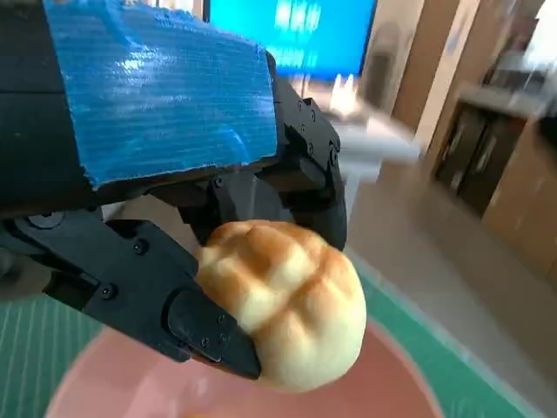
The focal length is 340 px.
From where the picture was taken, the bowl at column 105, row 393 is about 186 mm away.
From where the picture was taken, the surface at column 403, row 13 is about 4110 mm away.
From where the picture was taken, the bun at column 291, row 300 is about 110 mm away.
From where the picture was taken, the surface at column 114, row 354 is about 195 mm away.
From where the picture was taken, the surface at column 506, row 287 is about 1873 mm away.
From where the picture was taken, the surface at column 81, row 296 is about 72 mm away.
